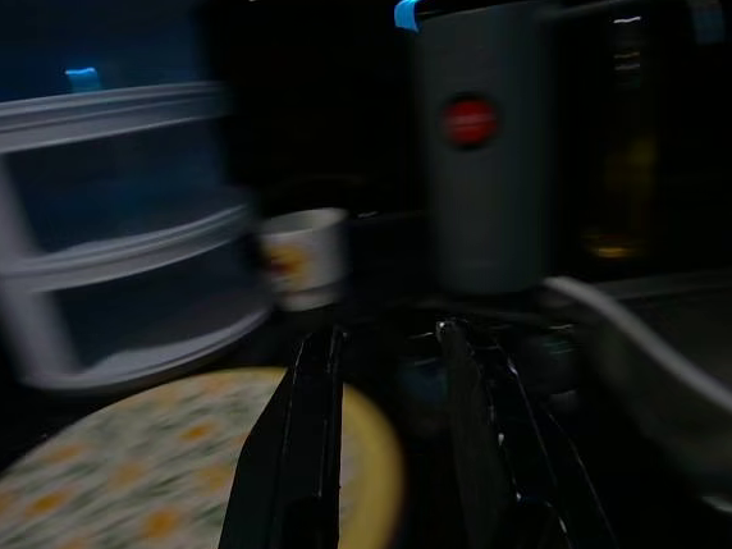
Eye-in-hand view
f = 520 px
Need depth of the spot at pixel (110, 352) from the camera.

41.9 cm or so.

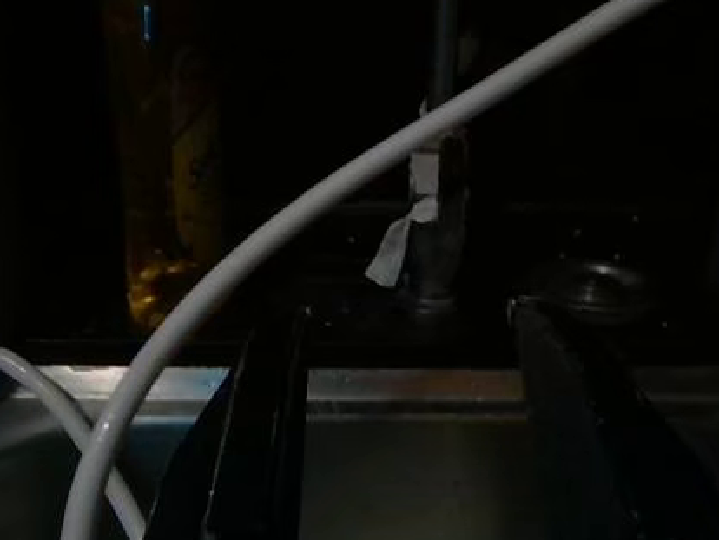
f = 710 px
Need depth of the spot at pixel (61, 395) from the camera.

37.7 cm or so.

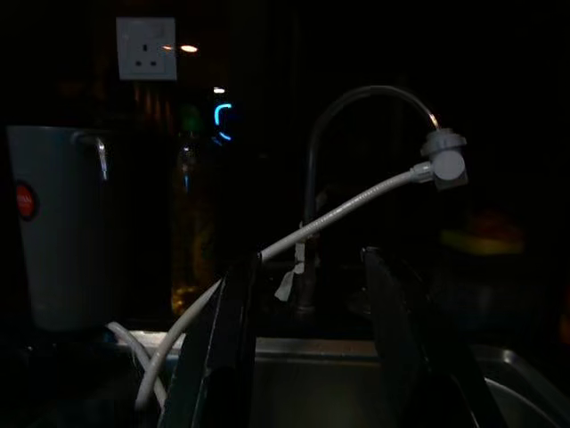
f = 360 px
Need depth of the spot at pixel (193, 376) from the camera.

6.4 cm or so.

